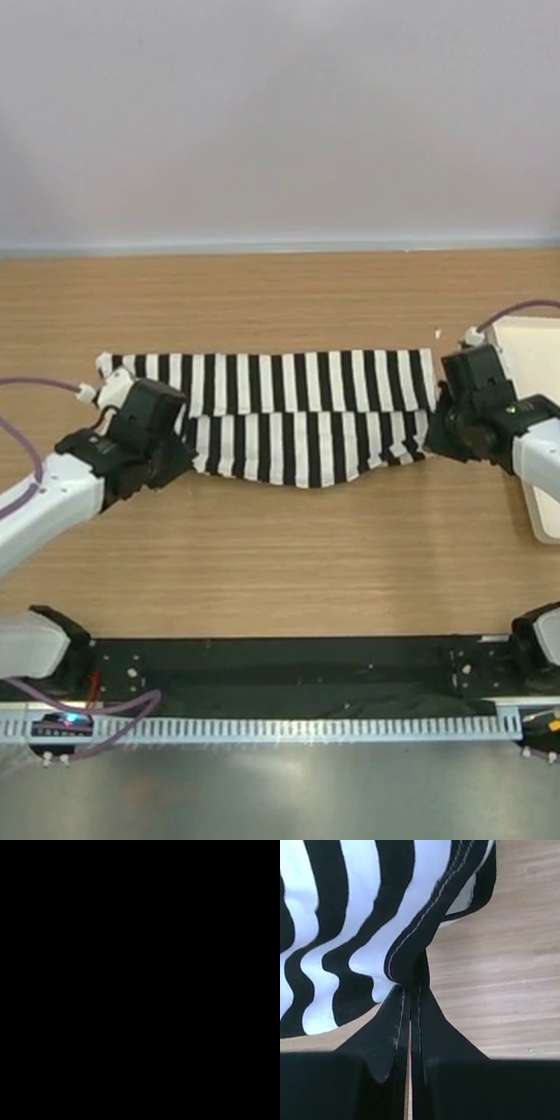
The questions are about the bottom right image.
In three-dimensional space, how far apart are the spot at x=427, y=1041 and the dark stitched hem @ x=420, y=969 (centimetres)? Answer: 6 centimetres
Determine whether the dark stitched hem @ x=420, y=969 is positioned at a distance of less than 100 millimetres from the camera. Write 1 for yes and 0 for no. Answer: 0
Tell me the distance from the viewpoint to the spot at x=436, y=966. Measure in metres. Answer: 0.21 metres
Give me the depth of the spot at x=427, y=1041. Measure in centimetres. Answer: 9 centimetres
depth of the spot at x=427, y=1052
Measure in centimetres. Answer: 9 centimetres
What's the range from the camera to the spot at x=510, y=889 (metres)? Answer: 0.19 metres
